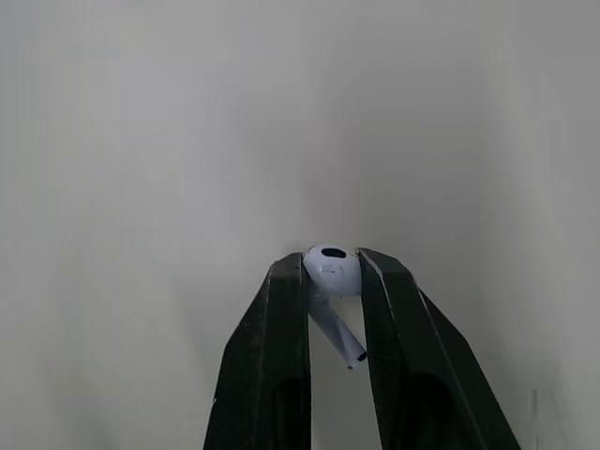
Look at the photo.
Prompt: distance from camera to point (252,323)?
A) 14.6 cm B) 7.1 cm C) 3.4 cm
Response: B) 7.1 cm

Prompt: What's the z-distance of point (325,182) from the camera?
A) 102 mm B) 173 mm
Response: A) 102 mm

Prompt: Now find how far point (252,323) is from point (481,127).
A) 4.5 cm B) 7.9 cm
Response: B) 7.9 cm

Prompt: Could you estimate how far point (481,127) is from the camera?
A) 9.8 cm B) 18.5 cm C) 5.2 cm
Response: A) 9.8 cm

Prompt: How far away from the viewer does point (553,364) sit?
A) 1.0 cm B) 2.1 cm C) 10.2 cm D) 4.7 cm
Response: C) 10.2 cm

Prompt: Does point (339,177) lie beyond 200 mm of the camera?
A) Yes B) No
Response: B) No

